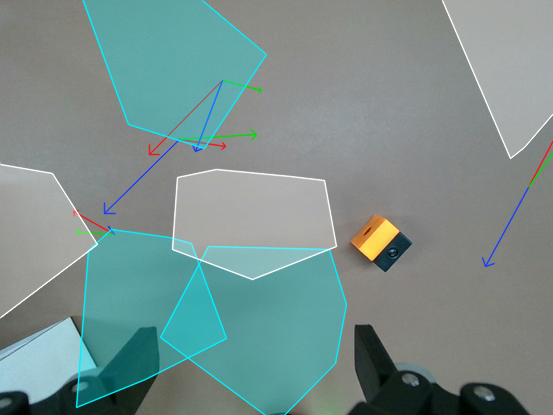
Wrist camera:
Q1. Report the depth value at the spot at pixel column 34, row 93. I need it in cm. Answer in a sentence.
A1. I'd estimate 63.0 centimeters.

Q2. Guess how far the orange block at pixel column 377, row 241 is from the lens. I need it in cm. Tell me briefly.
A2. 57.4 centimeters or so.

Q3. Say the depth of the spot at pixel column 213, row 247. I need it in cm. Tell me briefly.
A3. 65.5 centimeters, roughly.

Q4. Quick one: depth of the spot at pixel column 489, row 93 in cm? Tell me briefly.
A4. Roughly 61.7 centimeters from the viewpoint.

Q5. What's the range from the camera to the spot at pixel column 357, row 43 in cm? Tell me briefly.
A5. 61.2 centimeters.

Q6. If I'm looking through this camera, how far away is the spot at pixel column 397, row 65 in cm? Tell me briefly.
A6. Looks like 61.4 centimeters.

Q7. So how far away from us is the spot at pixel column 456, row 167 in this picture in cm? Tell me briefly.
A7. Roughly 63.2 centimeters from the viewpoint.

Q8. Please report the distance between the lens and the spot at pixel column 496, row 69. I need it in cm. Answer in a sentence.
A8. It's about 61.2 centimeters away.

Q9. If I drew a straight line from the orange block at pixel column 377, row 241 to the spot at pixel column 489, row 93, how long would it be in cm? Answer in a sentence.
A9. The distance is about 35.4 centimeters.

